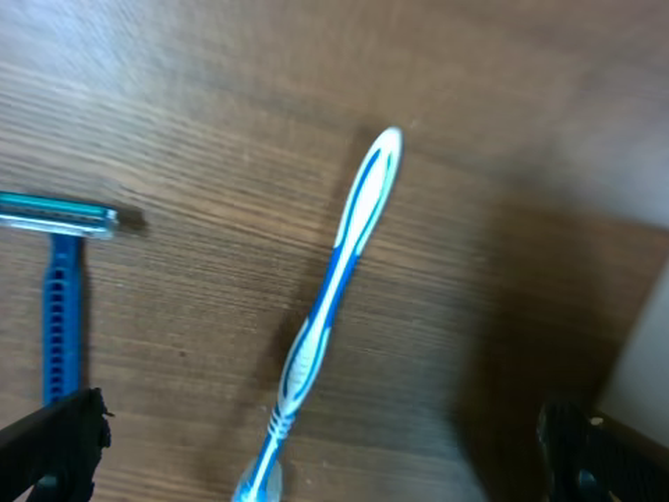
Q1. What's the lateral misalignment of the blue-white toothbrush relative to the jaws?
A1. Right 0.9 in.

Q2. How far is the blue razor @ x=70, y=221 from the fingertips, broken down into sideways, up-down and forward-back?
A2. Left 3.4 in, up 0.5 in, forward 2.9 in.

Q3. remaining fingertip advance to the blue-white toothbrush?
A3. 3.7 in.

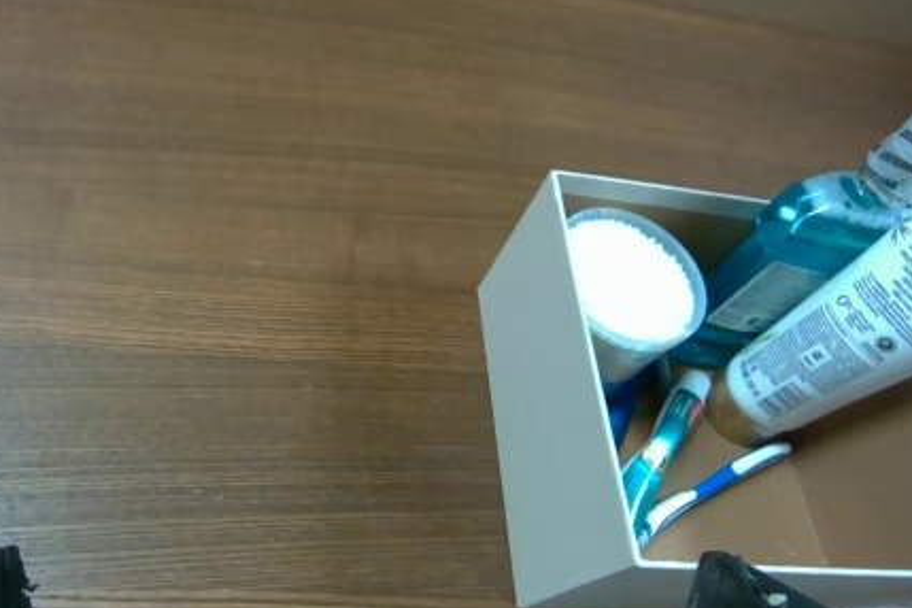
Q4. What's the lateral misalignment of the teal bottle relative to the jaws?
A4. Right 8.2 in.

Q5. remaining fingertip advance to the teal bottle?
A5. 9.1 in.

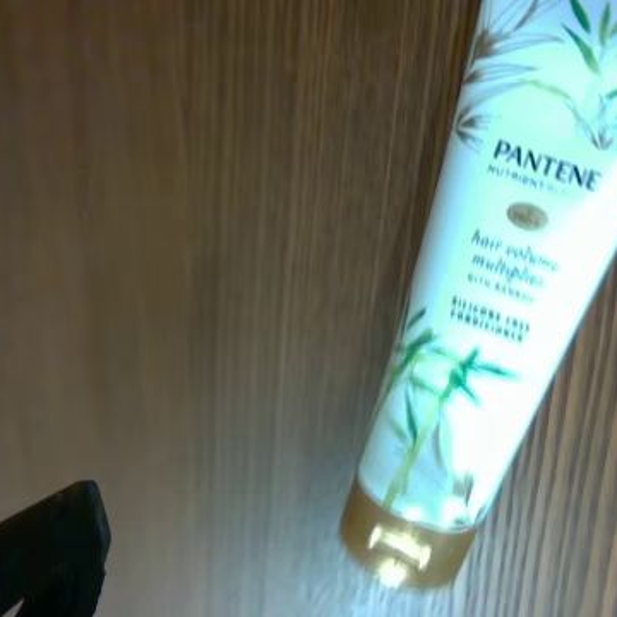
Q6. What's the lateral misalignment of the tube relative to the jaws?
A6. Right 2.3 in.

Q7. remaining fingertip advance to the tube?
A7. 4.2 in.

